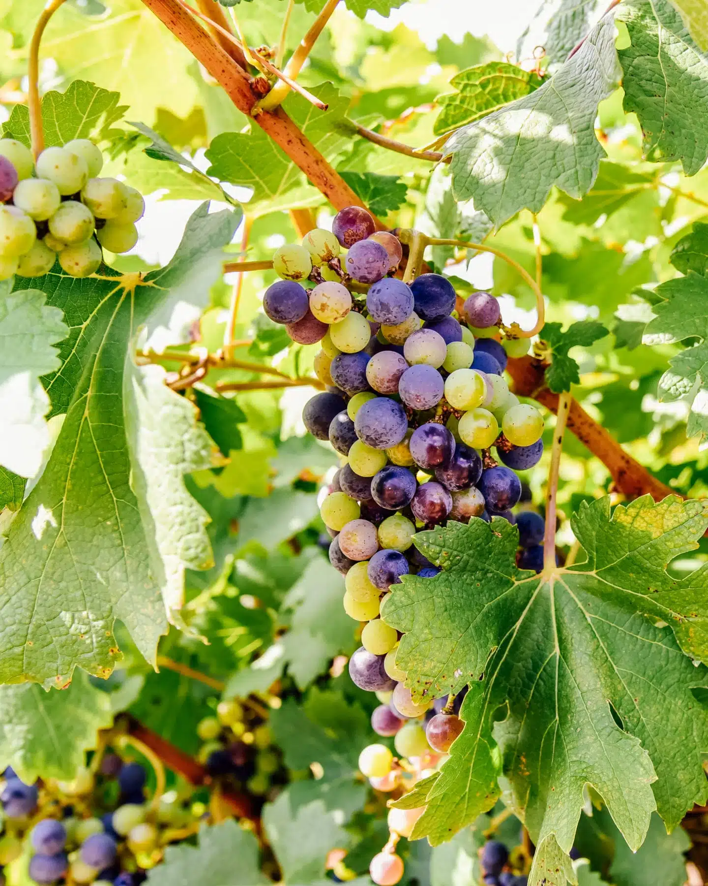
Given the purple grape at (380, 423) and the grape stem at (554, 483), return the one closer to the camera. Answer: purple grape
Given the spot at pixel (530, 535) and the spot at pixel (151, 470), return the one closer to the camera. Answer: spot at pixel (151, 470)
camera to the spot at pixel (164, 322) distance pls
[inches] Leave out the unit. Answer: 11.3
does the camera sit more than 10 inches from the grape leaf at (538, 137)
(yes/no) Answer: yes
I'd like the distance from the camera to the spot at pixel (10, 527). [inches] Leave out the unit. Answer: 12.2
